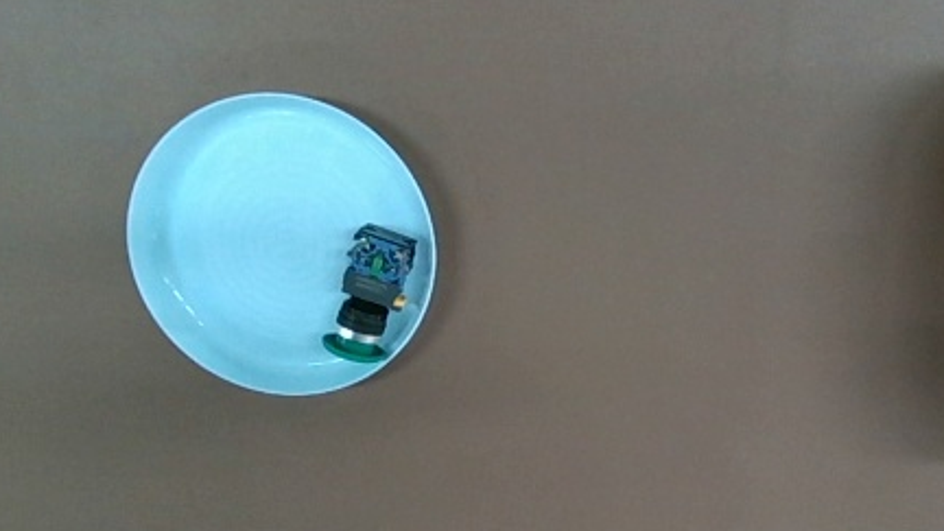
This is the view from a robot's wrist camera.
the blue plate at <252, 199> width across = 185 mm
